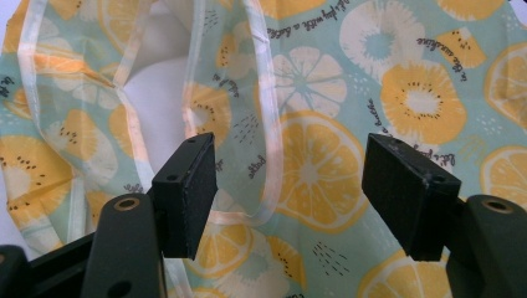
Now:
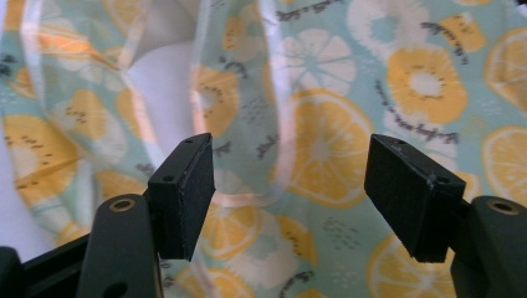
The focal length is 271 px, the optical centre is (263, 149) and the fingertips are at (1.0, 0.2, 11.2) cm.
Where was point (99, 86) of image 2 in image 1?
[92, 105]
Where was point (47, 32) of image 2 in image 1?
[44, 53]
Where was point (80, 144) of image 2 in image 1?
[72, 164]
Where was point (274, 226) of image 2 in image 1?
[265, 246]
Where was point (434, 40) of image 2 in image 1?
[431, 56]
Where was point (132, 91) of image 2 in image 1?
[126, 108]
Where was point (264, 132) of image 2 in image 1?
[255, 151]
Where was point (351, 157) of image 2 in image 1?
[340, 181]
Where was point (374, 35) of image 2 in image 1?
[368, 52]
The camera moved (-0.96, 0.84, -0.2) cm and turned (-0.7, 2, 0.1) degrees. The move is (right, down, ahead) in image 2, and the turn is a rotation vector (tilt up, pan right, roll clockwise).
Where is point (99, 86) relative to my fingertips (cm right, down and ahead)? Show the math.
Match in image 1: (92, 105)
Lens distortion: small
With the camera's turn undone = (92, 105) rotated by (0.7, -2, -0.1) degrees = (78, 101)
Parallax in x = 78 - 99 = -21 px
Pixels from centre = 78 - 263 = -185 px
Depth = (focal length * move right - pixels from centre * move ahead) / parallax = (271 * (-0.96) - (-185) * (-0.2)) / (-21) = (-260.16 - 37) / (-21) = -297.16 / (-21) = 14.2 cm
Right of the camera ≈ -8.8 cm
Down from the camera ≈ -3.3 cm
From the fingertips = (right, down, depth) - fingertips = (-8.8, -3.3, 14.2) - (1.0, 0.2, 11.2) = (-9.8, -3.5, 3.0) cm
Is that point where the fingertips would close? no
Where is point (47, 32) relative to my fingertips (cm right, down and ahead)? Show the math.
Match in image 1: (44, 53)
Lens distortion: small
With the camera's turn undone = (44, 53) rotated by (0.7, -2, -0.1) degrees = (27, 47)
Parallax in x = 27 - 47 = -20 px
Pixels from centre = 27 - 263 = -236 px
Depth = (focal length * move right - pixels from centre * move ahead) / parallax = (271 * (-0.96) - (-236) * (-0.2)) / (-20) = (-260.16 - 47.2) / (-20) = -307.36 / (-20) = 15.4 cm
Right of the camera = (x - centre x) * depth / focal length = (47 - 263) * 15.4 / 271 = -12.3 cm
Down from the camera = (y - centre y) * depth / focal length = (32 - 149) * 15.4 / 271 = -6.6 cm
From the fingertips = (right, down, depth) - fingertips = (-12.3, -6.6, 15.4) - (1.0, 0.2, 11.2) = (-13.3, -6.8, 4.2) cm
Is that point where the fingertips would close? no
